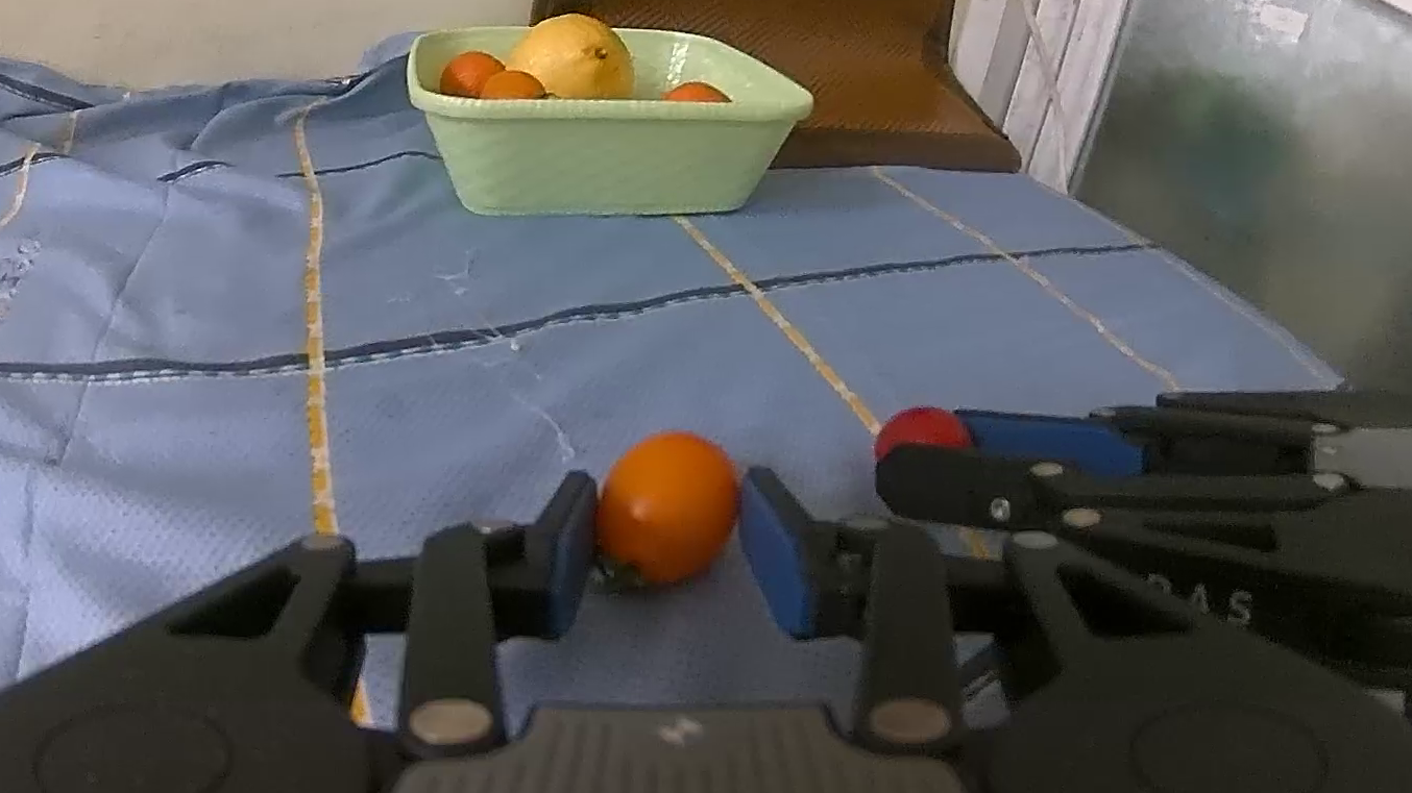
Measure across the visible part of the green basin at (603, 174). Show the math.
True span ≈ 15.4 cm
Edges: (425, 121), (802, 121)
Span in pixels = 802 - 425 = 377 px
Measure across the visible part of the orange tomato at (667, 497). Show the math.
True span ≈ 3.1 cm
Edges: (667, 431), (667, 588)
Span in pixels = 588 - 431 = 157 px
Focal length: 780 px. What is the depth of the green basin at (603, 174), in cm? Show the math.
Distance from the camera = focal length · true span / span in pixels = 780 · 15.4 / 377 = 31.9 cm
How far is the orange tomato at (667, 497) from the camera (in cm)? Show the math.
Distance from the camera = focal length · true span / span in pixels = 780 · 3.1 / 157 = 15.4 cm
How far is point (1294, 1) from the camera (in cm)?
39.6
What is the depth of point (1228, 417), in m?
0.164
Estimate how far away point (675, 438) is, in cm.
15.5
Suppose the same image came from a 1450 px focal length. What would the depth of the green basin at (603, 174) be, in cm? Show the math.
Distance from the camera = focal length · true span / span in pixels = 1450 · 15.4 / 377 = 59.2 cm
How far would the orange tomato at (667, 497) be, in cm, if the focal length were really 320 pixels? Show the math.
Distance from the camera = focal length · true span / span in pixels = 320 · 3.1 / 157 = 6.3 cm
